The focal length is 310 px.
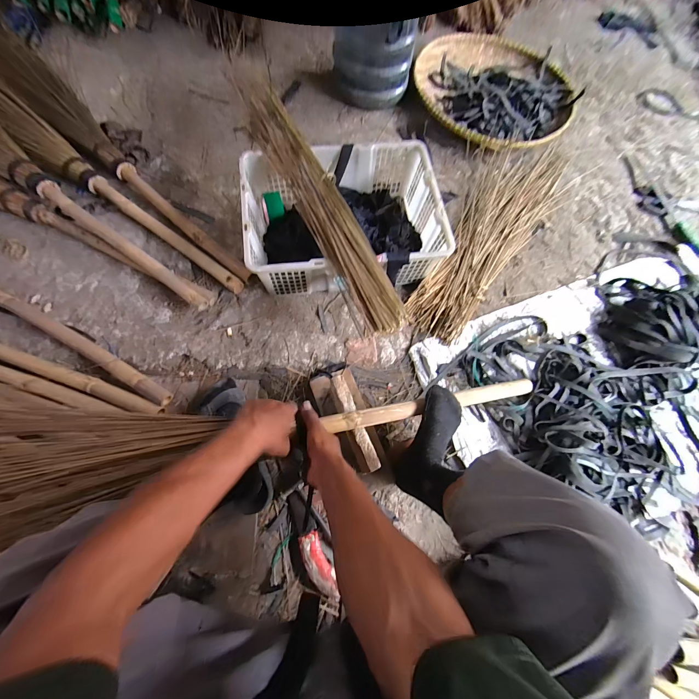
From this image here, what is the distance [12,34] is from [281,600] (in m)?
1.806

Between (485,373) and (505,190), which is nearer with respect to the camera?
(485,373)

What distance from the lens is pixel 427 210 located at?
79.5 centimetres

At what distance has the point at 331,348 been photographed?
2.513 ft

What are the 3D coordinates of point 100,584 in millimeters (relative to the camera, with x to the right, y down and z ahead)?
(-179, 168, 224)

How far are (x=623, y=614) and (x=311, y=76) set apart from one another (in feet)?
4.714

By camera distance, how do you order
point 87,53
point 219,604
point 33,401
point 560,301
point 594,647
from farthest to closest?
point 87,53 → point 560,301 → point 33,401 → point 219,604 → point 594,647

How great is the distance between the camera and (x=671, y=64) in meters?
1.115

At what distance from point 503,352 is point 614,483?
341mm

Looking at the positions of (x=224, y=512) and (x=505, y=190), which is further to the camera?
(x=505, y=190)

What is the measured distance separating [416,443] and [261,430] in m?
0.313

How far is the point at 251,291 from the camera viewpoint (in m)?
0.821

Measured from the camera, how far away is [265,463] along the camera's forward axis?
66.5 cm

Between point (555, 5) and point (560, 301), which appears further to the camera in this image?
point (555, 5)

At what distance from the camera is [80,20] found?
3.542 feet

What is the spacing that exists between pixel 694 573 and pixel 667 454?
0.219 meters

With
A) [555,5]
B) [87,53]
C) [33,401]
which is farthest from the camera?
[555,5]

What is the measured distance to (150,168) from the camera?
95.2cm

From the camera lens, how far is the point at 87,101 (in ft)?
3.309

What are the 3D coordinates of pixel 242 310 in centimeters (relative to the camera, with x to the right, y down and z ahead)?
(-27.3, -10.0, 79.9)

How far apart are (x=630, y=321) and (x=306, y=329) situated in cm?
78.8

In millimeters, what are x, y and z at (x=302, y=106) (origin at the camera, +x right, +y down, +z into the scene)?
(-159, -816, 1045)

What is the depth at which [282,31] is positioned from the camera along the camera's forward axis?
3.781 feet
